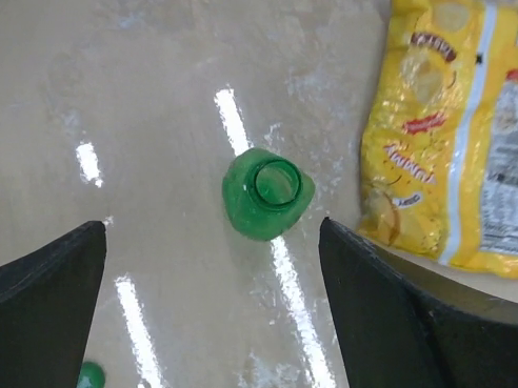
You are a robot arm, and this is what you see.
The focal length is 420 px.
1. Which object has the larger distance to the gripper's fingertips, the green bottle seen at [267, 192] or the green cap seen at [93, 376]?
the green cap
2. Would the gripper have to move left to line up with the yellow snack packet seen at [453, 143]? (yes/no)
no
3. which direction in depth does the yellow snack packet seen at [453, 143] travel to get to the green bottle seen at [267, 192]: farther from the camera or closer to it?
closer
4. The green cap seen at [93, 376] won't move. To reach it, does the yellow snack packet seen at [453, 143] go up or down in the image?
down
